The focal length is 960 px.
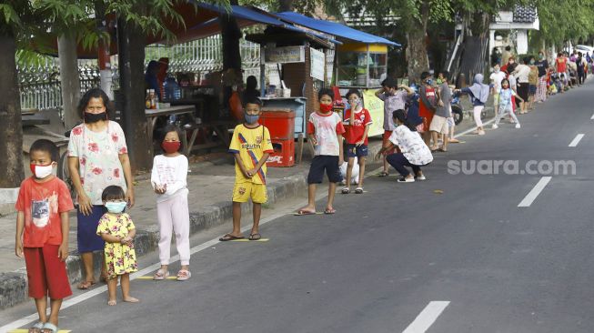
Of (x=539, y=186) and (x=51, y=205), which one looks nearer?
(x=51, y=205)

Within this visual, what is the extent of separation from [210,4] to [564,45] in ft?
204

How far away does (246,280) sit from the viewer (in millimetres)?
8320

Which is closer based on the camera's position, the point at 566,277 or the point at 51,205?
the point at 51,205

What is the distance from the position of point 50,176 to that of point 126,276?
119cm

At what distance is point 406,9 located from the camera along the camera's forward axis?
942 inches

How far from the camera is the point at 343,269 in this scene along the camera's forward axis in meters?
8.62

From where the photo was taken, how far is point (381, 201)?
41.9ft

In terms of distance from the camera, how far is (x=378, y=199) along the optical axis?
12945 mm

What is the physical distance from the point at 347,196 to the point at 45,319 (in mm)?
6948

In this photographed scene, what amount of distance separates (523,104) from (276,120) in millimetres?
15426

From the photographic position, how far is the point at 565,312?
6.96m

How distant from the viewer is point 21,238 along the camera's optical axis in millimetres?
6793

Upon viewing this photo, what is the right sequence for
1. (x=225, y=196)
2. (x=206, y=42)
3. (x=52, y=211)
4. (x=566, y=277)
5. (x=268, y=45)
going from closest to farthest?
(x=52, y=211) → (x=566, y=277) → (x=225, y=196) → (x=268, y=45) → (x=206, y=42)

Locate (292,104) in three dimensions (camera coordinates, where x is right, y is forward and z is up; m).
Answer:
(-0.08, 17.39, 1.13)

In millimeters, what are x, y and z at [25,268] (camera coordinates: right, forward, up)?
(-2329, 8195, -876)

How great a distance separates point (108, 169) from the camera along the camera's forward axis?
8.05 m

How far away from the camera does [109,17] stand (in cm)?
1438

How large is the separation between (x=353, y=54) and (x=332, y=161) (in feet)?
31.9

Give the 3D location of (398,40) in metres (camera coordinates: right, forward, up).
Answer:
(3.97, 37.28, 4.91)

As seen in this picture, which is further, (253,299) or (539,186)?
(539,186)

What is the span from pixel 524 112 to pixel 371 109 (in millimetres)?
10957

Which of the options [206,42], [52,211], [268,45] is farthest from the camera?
[206,42]
